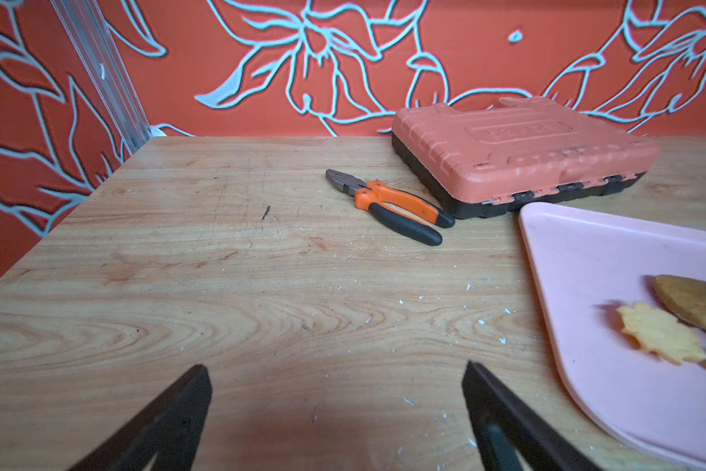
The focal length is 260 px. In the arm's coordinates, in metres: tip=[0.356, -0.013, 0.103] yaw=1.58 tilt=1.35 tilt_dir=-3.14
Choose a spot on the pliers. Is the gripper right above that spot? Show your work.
Pliers: at (385, 208)
Going straight down, the gripper lands at: (335, 450)
Gap right in the picture ≈ 0.057 m
Gap up in the picture ≈ 0.193 m
Picture right, in the arm's axes = (cos(yaw), sin(yaw)) = (cos(1.58), sin(1.58)) = (-0.009, 1.000)
Picture up, in the arm's axes = (-sin(yaw), cos(yaw)) = (-1.000, -0.009)
Move = gap right × picture right + gap up × picture up = 0.057 × (-0.009, 1.000) + 0.193 × (-1.000, -0.009) = (-0.194, 0.055) m
New position = tip + move = (0.356, -0.013) + (-0.194, 0.055) = (0.162, 0.042) m
Distance to move = √((-0.194)² + 0.055²) = 0.202 m
Lined up (within 0.02 m)? 0.202 ≥ 0.02, so no
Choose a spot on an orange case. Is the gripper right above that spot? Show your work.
Orange case: at (523, 155)
Going straight down, the gripper lands at: (335, 450)
Gap right in the picture ≈ 0.207 m
Gap up in the picture ≈ 0.225 m
Picture right, in the arm's axes = (cos(yaw), sin(yaw)) = (cos(1.58), sin(1.58)) = (-0.009, 1.000)
Picture up, in the arm's axes = (-sin(yaw), cos(yaw)) = (-1.000, -0.009)
Move = gap right × picture right + gap up × picture up = 0.207 × (-0.009, 1.000) + 0.225 × (-1.000, -0.009) = (-0.227, 0.205) m
New position = tip + move = (0.356, -0.013) + (-0.227, 0.205) = (0.129, 0.192) m
Distance to move = √((-0.227)² + 0.205²) = 0.306 m
Lined up (within 0.02 m)? 0.306 ≥ 0.02, so no
